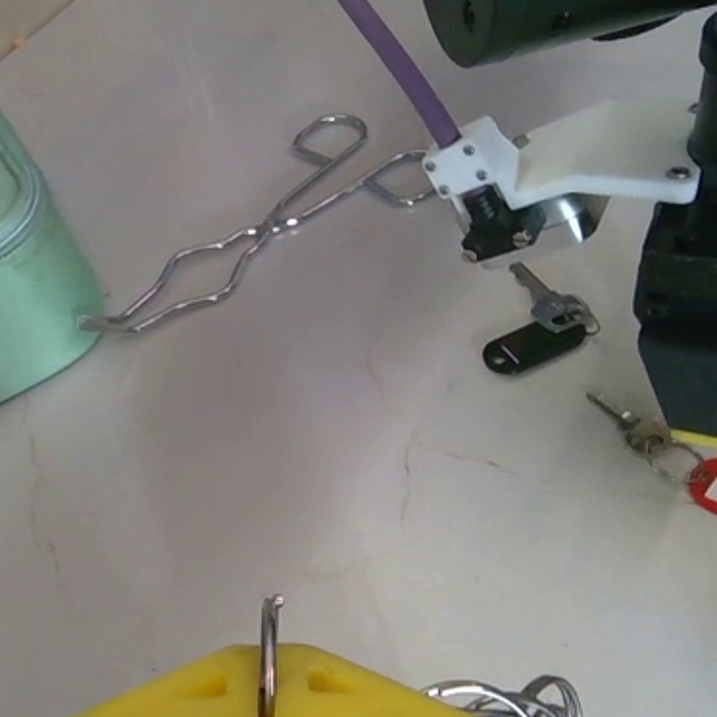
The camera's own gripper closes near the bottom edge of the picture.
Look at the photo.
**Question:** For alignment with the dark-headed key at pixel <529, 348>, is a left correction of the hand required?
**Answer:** nope

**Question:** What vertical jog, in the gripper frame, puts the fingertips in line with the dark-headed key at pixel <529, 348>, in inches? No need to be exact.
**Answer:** The TCP, moving up or down in the end effector's frame to center on the dark-headed key at pixel <529, 348>, needs to go 2 inches down.

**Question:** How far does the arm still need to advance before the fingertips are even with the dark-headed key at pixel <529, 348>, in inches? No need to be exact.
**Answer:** The dark-headed key at pixel <529, 348> is 10 inches ahead.

